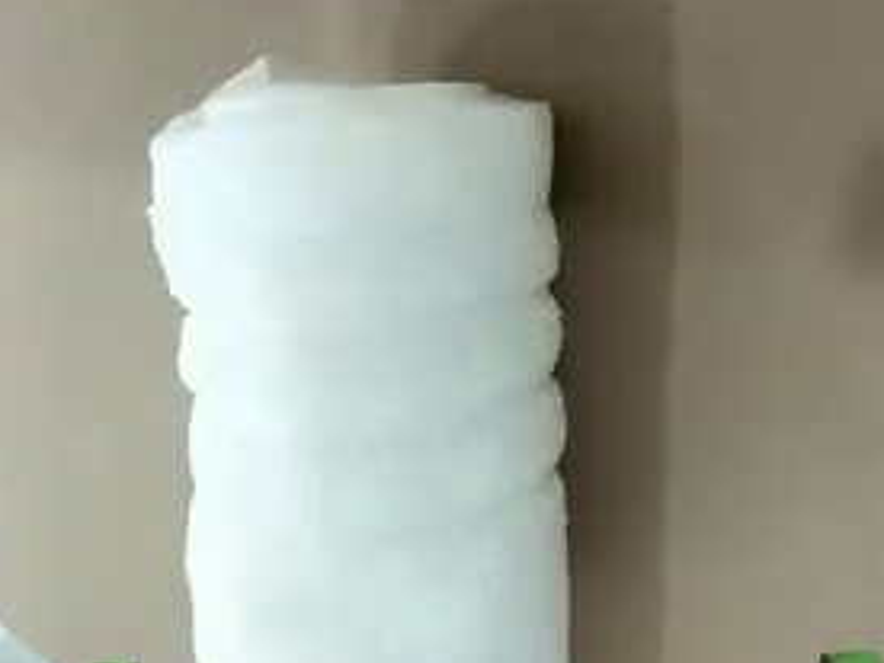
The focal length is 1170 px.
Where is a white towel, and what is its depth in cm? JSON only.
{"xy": [376, 594], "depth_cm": 22.1}
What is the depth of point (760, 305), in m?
0.231
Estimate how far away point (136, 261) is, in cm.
36.8
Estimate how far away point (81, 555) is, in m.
0.426
